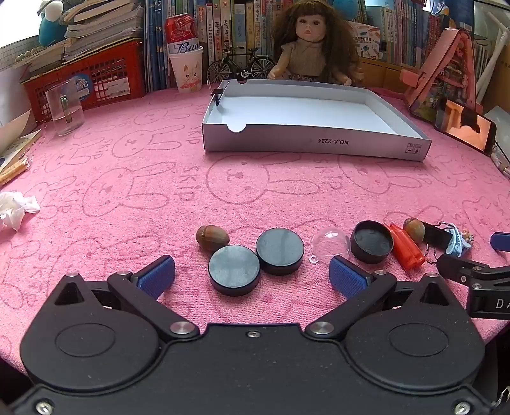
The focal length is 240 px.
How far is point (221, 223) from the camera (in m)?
0.190
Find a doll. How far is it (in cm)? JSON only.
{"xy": [310, 41], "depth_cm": 40.9}
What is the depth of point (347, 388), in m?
0.037
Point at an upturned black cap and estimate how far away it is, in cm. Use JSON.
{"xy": [372, 241], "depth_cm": 16.3}
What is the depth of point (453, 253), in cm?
14.7
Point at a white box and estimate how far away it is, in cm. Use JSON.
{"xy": [319, 145], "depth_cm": 26.2}
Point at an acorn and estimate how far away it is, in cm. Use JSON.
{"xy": [212, 236], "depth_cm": 16.0}
